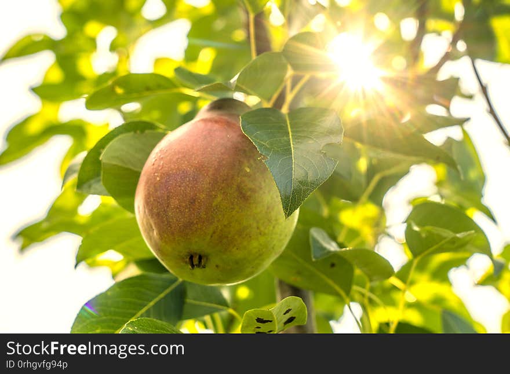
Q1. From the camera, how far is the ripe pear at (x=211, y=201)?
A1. 32 centimetres

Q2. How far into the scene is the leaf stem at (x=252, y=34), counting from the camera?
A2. 39 centimetres

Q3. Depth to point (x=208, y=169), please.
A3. 32 centimetres

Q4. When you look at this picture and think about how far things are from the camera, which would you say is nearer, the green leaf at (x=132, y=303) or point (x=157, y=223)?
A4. point (x=157, y=223)

